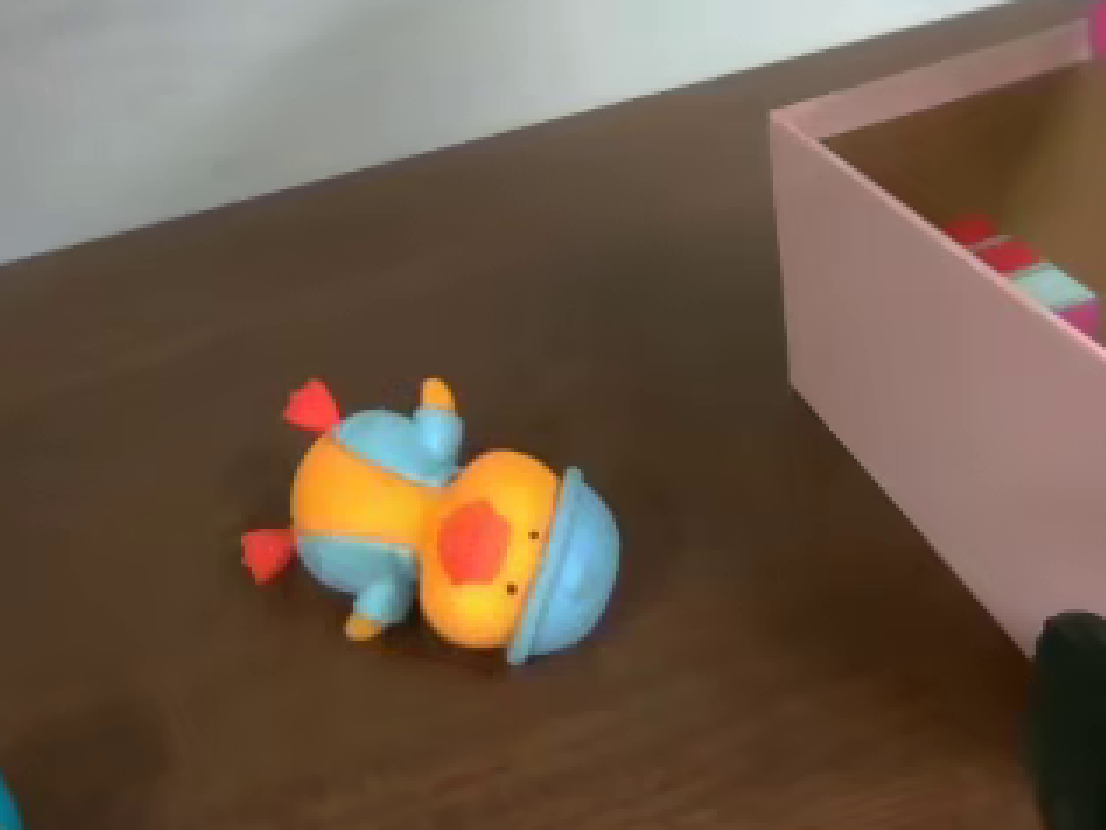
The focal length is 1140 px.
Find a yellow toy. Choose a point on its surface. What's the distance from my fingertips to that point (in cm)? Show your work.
Where the fingertips would meet: at (486, 682), depth ≈ 9.5 cm
Yellow toy: at (481, 537), depth ≈ 29.1 cm
Ahead = object depth - fingertip depth = 29.1 - 9.5 = 19.6 cm
Right of the fingertips ≈ -0.3 cm
Down from the fingertips ≈ 3.2 cm
Straight-line distance = sqrt(ahead^2 + right^2 + down^2) = sqrt(19.6^2 + (-0.3)^2 + 3.2^2) = 19.9 cm
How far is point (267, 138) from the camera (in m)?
0.608
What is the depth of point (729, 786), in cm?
26.7
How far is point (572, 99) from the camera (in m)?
0.630
